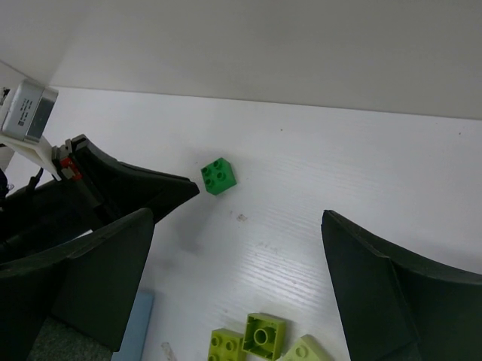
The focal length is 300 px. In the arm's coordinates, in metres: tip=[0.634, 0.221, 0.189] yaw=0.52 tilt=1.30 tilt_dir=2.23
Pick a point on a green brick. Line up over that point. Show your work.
Green brick: pixel (227, 341)
Where the gripper would land: (316, 258)
Error right in the image ≈ -0.085 m
Error up in the image ≈ -0.074 m
Image right, in the arm's axes = (cos(yaw), sin(yaw)) = (cos(0.52), sin(0.52)) = (0.868, 0.497)
Image up, in the arm's axes = (-sin(yaw), cos(yaw)) = (-0.497, 0.868)
Move = error right × image right + error up × image up = -0.085 × (0.868, 0.497) + (-0.074) × (-0.497, 0.868) = (-0.037, -0.106) m
Goal = tip + move = (0.634, 0.221) + (-0.037, -0.106) = (0.597, 0.115) m
Distance to move = √((-0.037)² + (-0.106)²) = 0.112 m
Already lined up (within 0.02 m)? 0.112 ≥ 0.02, so no
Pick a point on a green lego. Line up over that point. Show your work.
Green lego: pixel (265, 330)
Where the gripper would land: (316, 258)
Error right in the image ≈ -0.047 m
Error up in the image ≈ -0.063 m
Image right, in the arm's axes = (cos(yaw), sin(yaw)) = (cos(0.52), sin(0.52)) = (0.868, 0.497)
Image up, in the arm's axes = (-sin(yaw), cos(yaw)) = (-0.497, 0.868)
Move = error right × image right + error up × image up = -0.047 × (0.868, 0.497) + (-0.063) × (-0.497, 0.868) = (-0.009, -0.078) m
Goal = tip + move = (0.634, 0.221) + (-0.009, -0.078) = (0.625, 0.143) m
Distance to move = √((-0.009)² + (-0.078)²) = 0.079 m
Already lined up (within 0.02 m)? 0.079 ≥ 0.02, so no
